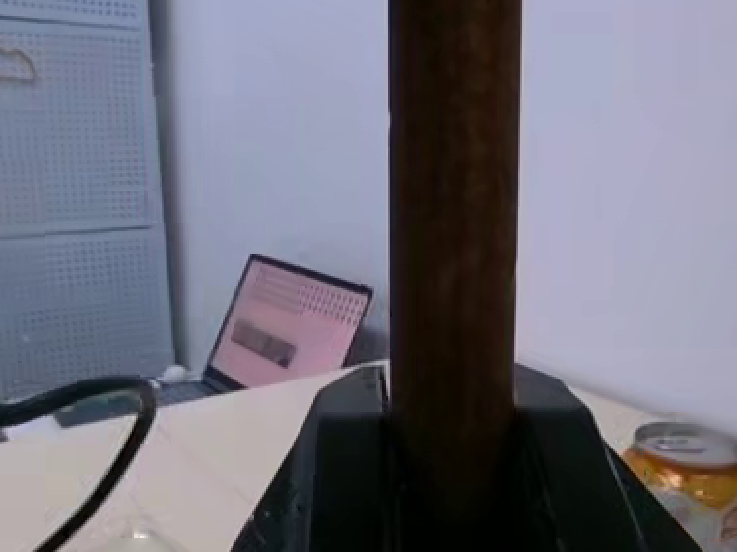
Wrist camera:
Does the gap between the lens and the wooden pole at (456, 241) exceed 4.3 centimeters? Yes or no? yes
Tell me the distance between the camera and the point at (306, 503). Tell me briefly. I'd say 6.5 centimeters.
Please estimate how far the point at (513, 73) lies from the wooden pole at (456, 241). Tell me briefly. Roughly 1.7 centimeters in a straight line.
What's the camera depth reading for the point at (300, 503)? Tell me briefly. The point at (300, 503) sits about 6.5 centimeters away.
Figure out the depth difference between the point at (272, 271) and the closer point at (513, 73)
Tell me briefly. 119.2 centimeters, approximately.
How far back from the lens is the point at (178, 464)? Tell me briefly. 62.5 centimeters or so.
